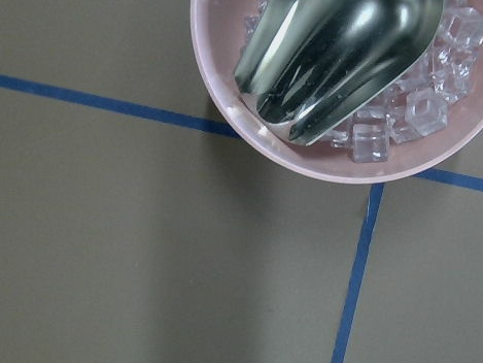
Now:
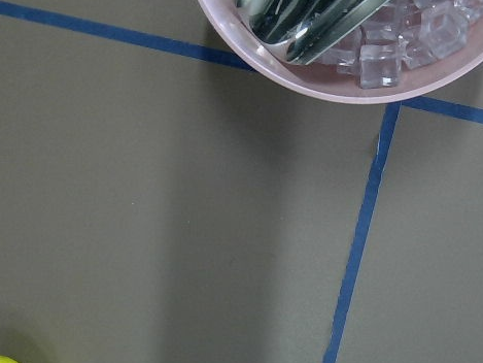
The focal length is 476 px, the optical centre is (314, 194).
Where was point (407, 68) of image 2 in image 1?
[394, 143]
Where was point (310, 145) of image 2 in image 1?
[305, 208]
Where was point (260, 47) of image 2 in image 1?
[262, 128]
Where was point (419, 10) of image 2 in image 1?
[403, 92]
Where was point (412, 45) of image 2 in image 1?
[399, 125]
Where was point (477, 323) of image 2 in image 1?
out of view
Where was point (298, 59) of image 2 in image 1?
[299, 138]
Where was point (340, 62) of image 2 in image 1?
[334, 139]
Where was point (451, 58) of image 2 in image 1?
[434, 136]
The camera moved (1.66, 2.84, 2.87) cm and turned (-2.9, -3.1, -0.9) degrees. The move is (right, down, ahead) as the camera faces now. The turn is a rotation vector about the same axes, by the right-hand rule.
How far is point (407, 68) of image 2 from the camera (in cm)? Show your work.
In image 1: (394, 143)
Lens distortion: small
With the camera's turn undone = (394, 143) rotated by (2.9, 3.1, 0.9) degrees = (422, 119)
Parallax in y = 119 - 68 = 51 px
Pixels from centre = 119 - 194 = -75 px
Depth = (focal length * move down - pixels from centre * move ahead) / parallax = (476 * 2.84 - (-75) * 2.87) / 51 = (1351.84 - (-215.25)) / 51 = 1567.09 / 51 = 30.7 cm
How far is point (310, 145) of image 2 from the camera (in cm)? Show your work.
In image 1: (305, 208)
Lens distortion: small
With the camera's turn undone = (305, 208) rotated by (2.9, 3.1, 0.9) degrees = (331, 184)
Parallax in y = 184 - 145 = 39 px
Pixels from centre = 184 - 194 = -10 px
Depth = (focal length * move down - pixels from centre * move ahead) / parallax = (476 * 2.84 - (-10) * 2.87) / 39 = (1351.84 - (-28.7)) / 39 = 1380.54 / 39 = 35.4 cm
